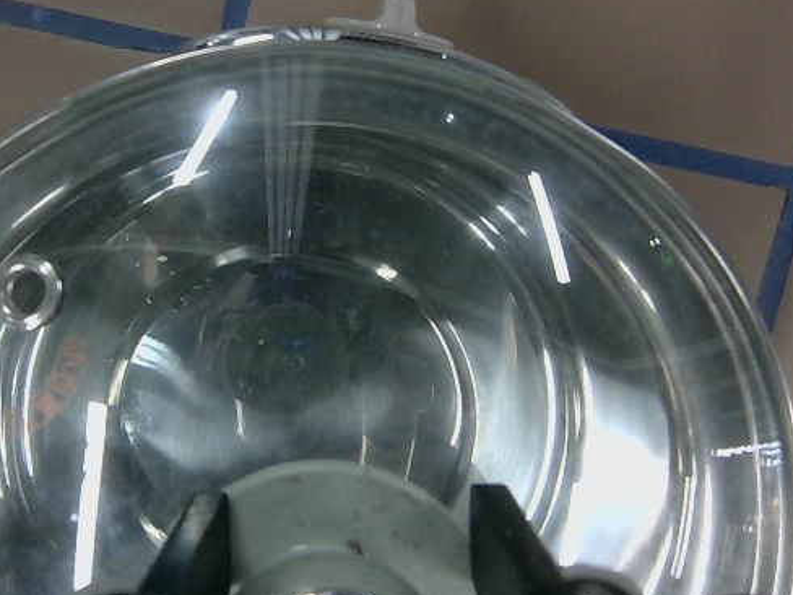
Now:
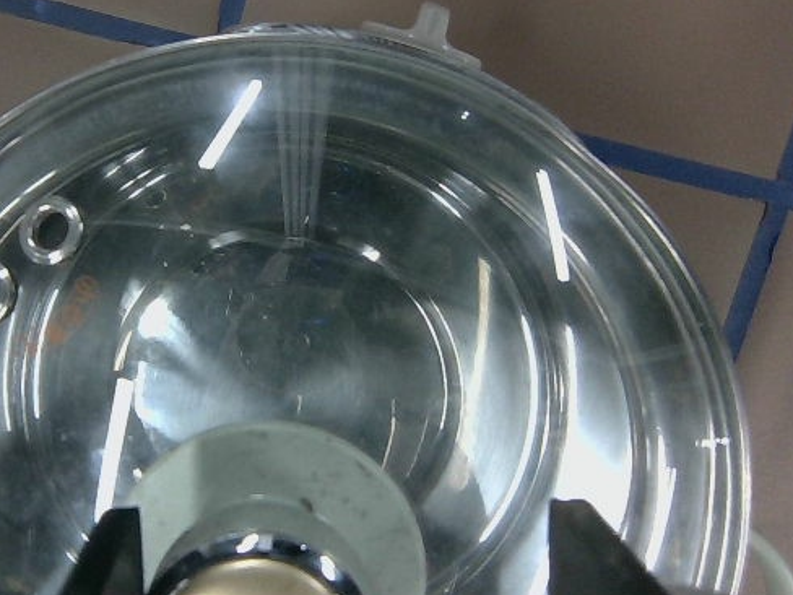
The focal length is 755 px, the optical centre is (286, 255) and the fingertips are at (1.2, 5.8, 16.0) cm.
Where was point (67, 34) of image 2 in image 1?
[67, 43]
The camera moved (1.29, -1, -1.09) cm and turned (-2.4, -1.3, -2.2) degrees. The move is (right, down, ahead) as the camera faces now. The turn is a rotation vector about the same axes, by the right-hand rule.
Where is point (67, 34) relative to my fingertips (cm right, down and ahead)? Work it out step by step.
Same point in image 1: (67, 43)
Lens distortion: small
Corrected for the turn = (67, 43) rotated by (2.4, 1.3, 2.2) degrees = (92, 2)
Shift in y = 2 - 34 = -32 px
Pixels from centre = 2 - 255 = -253 px
Depth = (focal length × move down - pixels from centre × move ahead) / shift = (755 × (-1) - (-253) × (-1.09)) / (-32) = (-755 - 275.77) / (-32) = -1030.77 / (-32) = 32.2 cm
Right of the camera = (x - centre x) × depth / focal length = (67 - 286) × 32.2 / 755 = -9.3 cm
Down from the camera = (y - centre y) × depth / focal length = (34 - 255) × 32.2 / 755 = -9.4 cm
From the fingertips = (right, down, depth) - fingertips = (-9.3, -9.4, 32.2) - (1.2, 5.8, 16.0) = (-10.5, -15.2, 16.2) cm
Would the fingertips close on that exact spot? no
